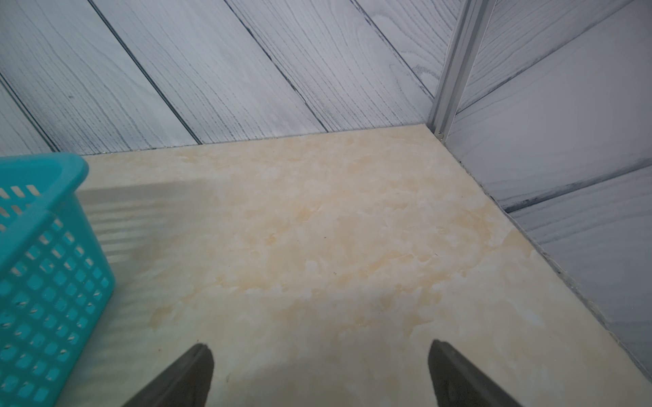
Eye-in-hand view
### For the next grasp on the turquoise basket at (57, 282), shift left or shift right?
left

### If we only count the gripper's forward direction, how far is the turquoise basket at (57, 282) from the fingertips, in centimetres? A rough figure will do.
5 centimetres

